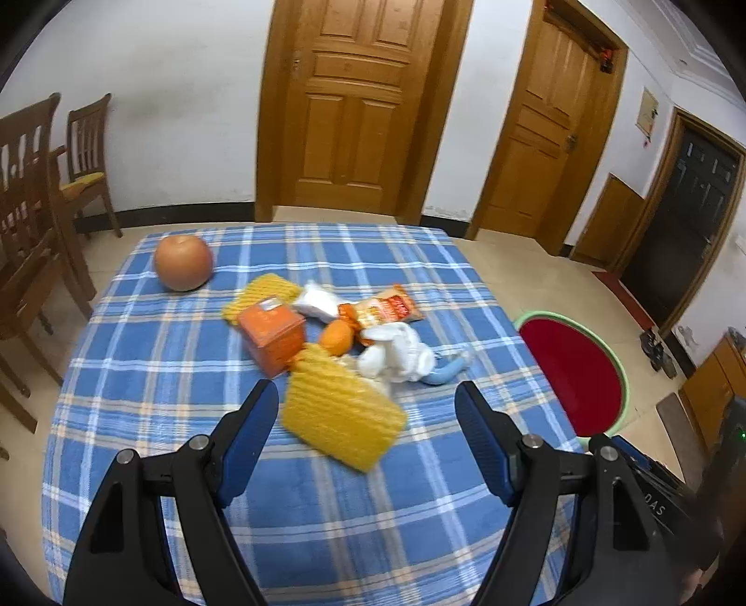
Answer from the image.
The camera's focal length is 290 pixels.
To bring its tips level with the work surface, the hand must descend 10.6 cm.
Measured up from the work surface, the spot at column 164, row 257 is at 5.2 cm.
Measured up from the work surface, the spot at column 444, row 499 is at 0.0 cm.
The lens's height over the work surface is 22.0 cm.
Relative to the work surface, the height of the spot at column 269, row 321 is 5.0 cm.
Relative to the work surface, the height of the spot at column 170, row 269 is 4.0 cm.
